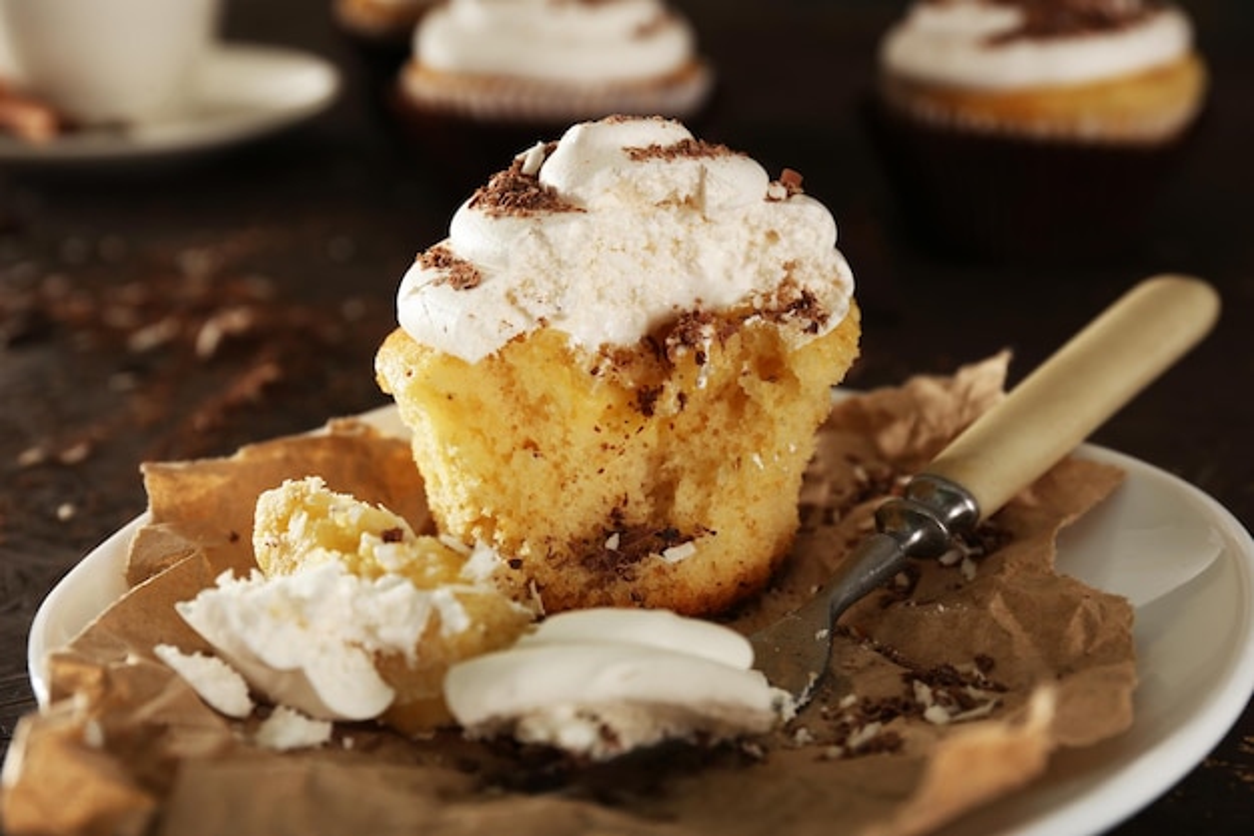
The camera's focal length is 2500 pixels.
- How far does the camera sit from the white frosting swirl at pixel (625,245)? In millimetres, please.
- 344mm
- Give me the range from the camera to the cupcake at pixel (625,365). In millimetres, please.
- 348mm
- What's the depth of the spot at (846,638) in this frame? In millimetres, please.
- 353mm
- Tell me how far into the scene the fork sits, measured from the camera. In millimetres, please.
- 369mm
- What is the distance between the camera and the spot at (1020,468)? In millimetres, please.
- 370mm
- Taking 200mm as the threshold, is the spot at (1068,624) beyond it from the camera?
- Yes
